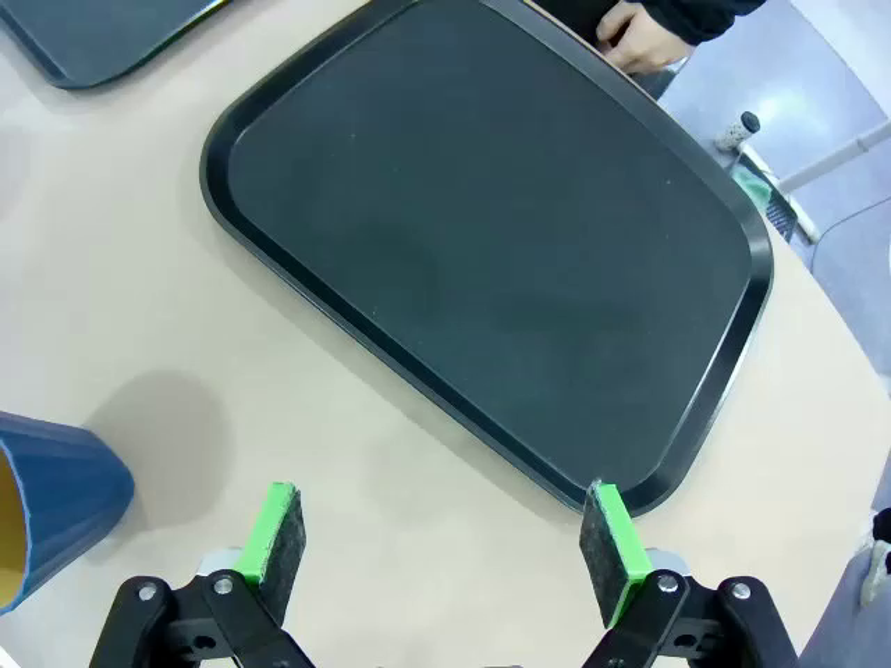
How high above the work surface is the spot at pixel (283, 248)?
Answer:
It's 0.0 centimeters up.
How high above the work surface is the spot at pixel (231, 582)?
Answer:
Its height is 16.5 centimeters.
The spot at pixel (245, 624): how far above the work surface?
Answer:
Its height is 17.6 centimeters.
